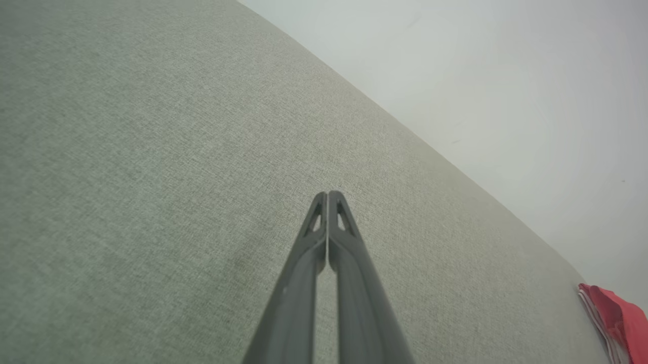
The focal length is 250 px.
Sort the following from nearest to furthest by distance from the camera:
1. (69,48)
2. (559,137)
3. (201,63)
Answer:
(69,48), (201,63), (559,137)

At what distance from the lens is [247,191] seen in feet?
0.591

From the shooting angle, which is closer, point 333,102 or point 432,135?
point 333,102

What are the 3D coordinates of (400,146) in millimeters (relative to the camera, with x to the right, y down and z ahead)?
(112, -66, 352)

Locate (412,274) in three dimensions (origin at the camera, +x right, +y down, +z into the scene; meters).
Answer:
(0.079, 0.072, 0.214)

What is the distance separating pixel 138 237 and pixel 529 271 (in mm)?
456

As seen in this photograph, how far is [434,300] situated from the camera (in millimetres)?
212

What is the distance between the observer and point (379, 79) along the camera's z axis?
0.582 meters

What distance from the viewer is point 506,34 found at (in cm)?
47.0

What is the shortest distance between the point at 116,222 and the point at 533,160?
0.804 m

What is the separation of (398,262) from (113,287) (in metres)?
0.194

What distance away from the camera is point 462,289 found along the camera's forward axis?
9.33 inches

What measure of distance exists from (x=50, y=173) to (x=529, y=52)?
726 mm

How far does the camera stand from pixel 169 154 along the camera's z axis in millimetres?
166

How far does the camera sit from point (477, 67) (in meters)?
0.518

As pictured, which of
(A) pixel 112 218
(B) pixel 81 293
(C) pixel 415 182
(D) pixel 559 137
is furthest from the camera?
(D) pixel 559 137

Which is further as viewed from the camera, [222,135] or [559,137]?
[559,137]

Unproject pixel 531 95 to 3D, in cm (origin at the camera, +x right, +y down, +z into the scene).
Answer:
(46.2, -21.6, 52.0)

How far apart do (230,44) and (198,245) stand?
252 millimetres

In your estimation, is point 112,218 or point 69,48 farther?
point 69,48

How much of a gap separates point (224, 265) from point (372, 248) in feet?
0.388

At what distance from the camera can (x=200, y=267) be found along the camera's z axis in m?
0.141

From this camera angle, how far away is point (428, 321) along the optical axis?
19.7cm
